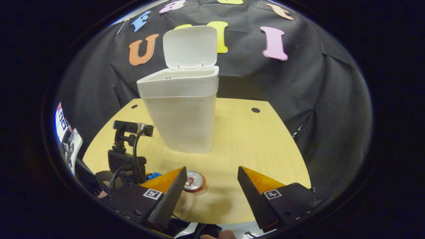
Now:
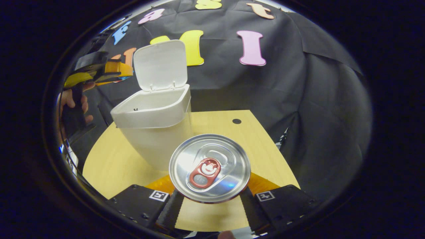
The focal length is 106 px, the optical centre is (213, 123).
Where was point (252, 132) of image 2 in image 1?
[270, 122]
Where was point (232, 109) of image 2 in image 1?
[252, 99]
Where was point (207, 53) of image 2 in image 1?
[231, 43]
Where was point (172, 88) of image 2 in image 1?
[201, 68]
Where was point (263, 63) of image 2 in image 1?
[285, 58]
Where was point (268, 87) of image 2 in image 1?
[288, 81]
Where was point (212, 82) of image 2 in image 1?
[235, 70]
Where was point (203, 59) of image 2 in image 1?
[227, 48]
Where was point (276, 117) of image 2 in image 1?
[293, 112]
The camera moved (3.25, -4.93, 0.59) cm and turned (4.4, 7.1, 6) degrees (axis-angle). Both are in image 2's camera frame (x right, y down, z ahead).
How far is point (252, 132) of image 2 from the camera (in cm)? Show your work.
Match in image 1: (270, 122)
Lens distortion: too large to triangulate
Estimated depth ≈ 53.9 cm
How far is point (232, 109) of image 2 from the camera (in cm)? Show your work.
Match in image 1: (252, 99)
Lens distortion: too large to triangulate
Estimated depth ≈ 73.3 cm
